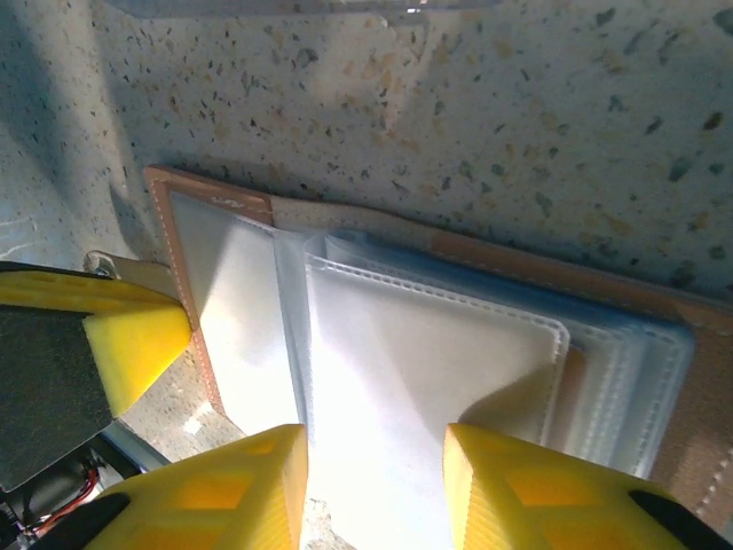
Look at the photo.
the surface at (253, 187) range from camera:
12.0 cm
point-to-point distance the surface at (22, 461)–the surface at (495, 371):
14.0 cm
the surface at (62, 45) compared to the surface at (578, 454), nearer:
the surface at (578, 454)
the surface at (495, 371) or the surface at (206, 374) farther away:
the surface at (206, 374)
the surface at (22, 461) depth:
13.1 cm
